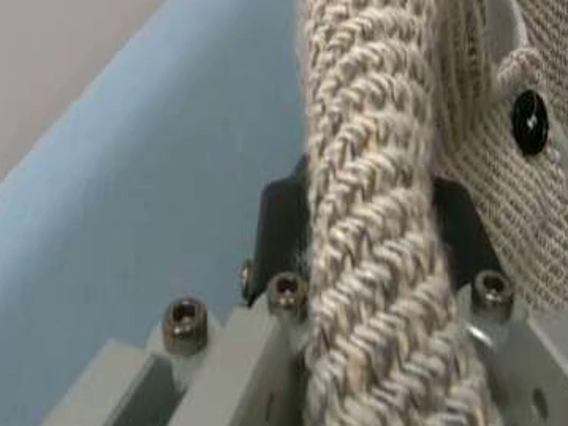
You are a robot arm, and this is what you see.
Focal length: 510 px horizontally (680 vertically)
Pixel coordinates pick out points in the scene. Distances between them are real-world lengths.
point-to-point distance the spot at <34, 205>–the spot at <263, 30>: 32.5cm.
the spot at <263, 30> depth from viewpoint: 66.5cm.
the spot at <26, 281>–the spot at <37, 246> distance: 2.5cm.
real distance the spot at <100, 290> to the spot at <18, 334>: 7.6cm.
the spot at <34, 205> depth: 48.1cm.
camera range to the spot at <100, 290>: 50.4cm.
